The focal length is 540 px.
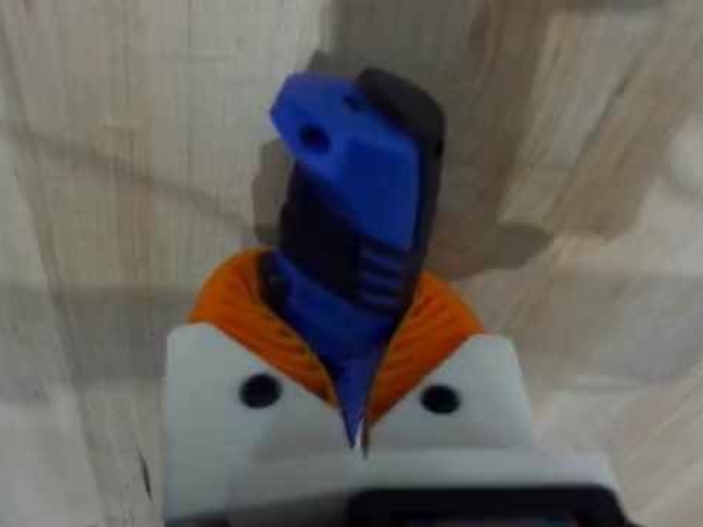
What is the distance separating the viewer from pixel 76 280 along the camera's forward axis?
0.23 meters

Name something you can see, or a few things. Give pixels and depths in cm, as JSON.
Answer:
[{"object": "screwdriver", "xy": [350, 220], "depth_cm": 15.4}]

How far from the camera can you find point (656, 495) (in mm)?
294

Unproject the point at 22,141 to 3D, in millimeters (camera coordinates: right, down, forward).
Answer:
(-115, -43, 186)

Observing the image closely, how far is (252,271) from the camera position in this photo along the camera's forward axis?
0.18 metres

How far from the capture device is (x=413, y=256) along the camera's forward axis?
0.533ft

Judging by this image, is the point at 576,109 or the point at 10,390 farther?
the point at 10,390

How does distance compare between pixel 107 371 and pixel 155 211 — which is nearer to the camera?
pixel 155 211

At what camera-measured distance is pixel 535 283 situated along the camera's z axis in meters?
0.20

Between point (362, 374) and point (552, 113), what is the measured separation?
0.10 metres

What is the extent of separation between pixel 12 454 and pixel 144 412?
0.12 m

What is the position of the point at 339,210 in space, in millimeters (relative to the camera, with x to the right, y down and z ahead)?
(-4, -15, 153)

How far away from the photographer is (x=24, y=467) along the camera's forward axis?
34.4 centimetres

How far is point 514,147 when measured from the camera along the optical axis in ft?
0.56

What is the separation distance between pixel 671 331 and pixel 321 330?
5.68 inches

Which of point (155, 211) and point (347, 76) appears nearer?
point (347, 76)

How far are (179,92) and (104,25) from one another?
0.03m

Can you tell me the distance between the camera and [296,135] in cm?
14.7
